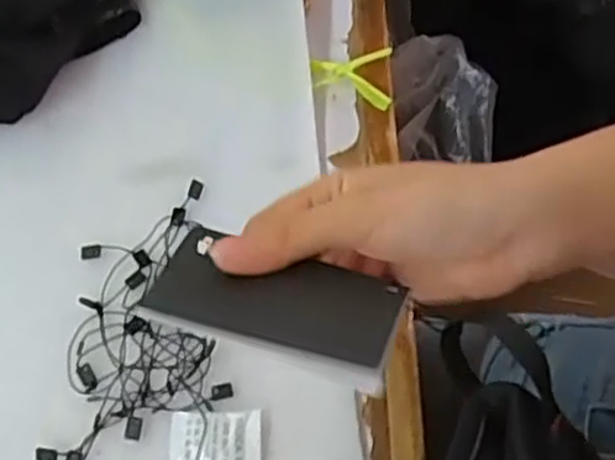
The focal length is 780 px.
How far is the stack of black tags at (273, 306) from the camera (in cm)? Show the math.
Endpoints: (164, 265), (391, 346)
True span ≈ 8.8 cm
Span in pixels = √((391 − 164)² + (346 − 265)²) = 241 px
Depth = focal length × true span ÷ span in pixels = 780 × 8.8 ÷ 241 = 28.5 cm
